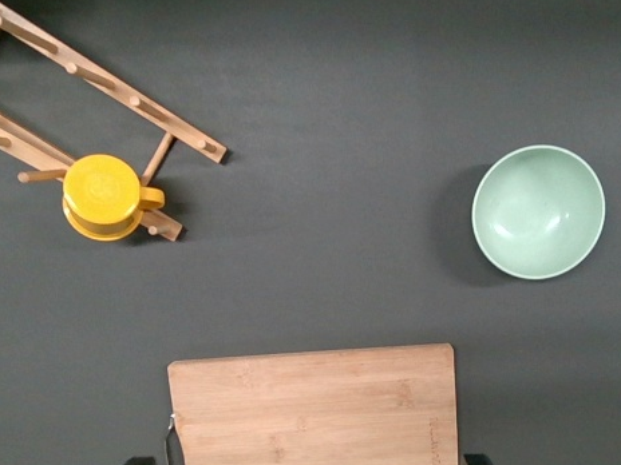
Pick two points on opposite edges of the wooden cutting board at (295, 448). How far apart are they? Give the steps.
Real size ≈ 32.5 cm
Edges: (184, 455), (457, 439)
Apparent size = sqrt((457 - 184)^2 + (455 - 439)^2) = 273 px
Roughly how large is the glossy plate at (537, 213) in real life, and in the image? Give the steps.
Real size ≈ 13.6 cm
Edges: (538, 146), (538, 278)
Apparent size = 278 - 146 = 132 px
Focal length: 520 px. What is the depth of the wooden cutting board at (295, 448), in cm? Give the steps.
Distance = focal length * real size / apparent size = 520 * 32.5 / 273 = 61.9 cm
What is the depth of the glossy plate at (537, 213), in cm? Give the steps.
Distance = focal length * real size / apparent size = 520 * 13.6 / 132 = 53.6 cm
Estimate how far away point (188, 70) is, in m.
0.562
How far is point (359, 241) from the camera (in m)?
0.587
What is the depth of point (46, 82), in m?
0.567
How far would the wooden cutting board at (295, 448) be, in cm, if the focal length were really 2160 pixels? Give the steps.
Distance = focal length * real size / apparent size = 2160 * 32.5 / 273 = 257.1 cm
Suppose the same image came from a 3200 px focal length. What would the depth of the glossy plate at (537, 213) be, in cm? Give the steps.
Distance = focal length * real size / apparent size = 3200 * 13.6 / 132 = 329.7 cm
